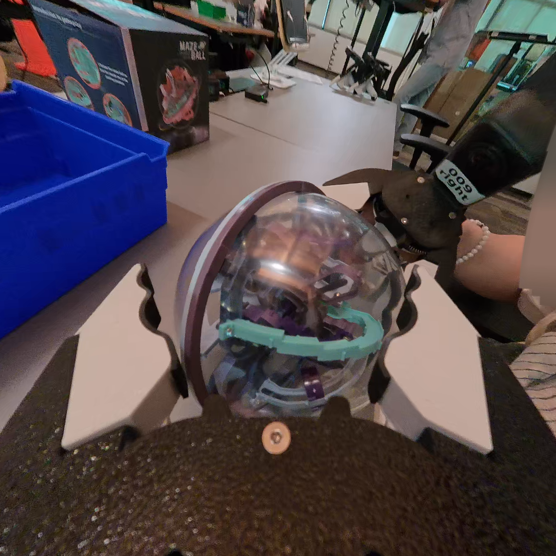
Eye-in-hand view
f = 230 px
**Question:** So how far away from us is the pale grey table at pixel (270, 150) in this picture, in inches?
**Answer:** about 21.8 in

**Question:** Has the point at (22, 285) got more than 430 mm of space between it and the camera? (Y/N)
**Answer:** N

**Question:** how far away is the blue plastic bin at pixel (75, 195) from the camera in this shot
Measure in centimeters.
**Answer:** about 18.6 cm

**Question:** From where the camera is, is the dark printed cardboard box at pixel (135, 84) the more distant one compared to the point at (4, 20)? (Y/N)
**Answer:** N

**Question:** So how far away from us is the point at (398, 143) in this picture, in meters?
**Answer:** about 2.995 m

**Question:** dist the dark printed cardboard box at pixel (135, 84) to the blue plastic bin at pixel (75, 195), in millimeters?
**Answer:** about 261 mm

